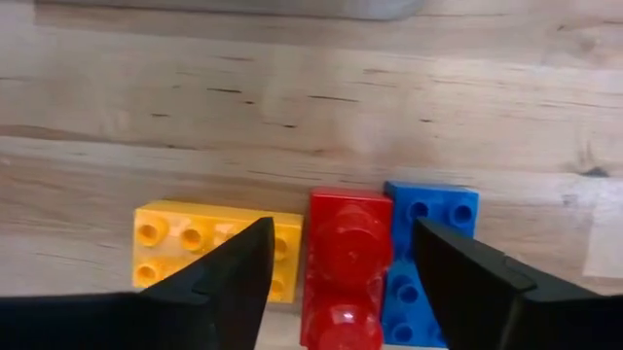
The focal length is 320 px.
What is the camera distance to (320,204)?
0.12 metres

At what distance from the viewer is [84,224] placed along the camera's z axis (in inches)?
5.57

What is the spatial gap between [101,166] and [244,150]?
6.4cm

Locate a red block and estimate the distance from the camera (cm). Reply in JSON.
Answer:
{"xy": [346, 256], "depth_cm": 10.7}

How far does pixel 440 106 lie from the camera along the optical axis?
0.14 m

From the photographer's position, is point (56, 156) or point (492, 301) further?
point (56, 156)

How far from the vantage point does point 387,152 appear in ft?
0.46

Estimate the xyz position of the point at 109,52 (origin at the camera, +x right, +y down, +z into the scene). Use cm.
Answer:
(-8.8, -5.2, 13.3)

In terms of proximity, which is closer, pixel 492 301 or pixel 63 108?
pixel 492 301

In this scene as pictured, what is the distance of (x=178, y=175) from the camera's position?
13.9 centimetres

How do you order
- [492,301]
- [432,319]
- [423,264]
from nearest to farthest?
[492,301], [423,264], [432,319]

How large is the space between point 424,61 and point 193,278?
0.12m

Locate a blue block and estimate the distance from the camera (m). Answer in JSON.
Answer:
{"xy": [405, 299], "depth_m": 0.123}

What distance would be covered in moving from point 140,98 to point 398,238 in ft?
0.40

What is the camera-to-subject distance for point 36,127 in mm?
136

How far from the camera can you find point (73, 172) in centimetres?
13.9

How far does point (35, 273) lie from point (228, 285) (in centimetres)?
13.8

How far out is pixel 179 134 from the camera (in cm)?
13.7

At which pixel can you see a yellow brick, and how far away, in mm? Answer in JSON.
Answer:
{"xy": [190, 243], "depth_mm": 122}

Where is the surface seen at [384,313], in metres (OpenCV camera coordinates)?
(0.026, 0.054, 0.124)
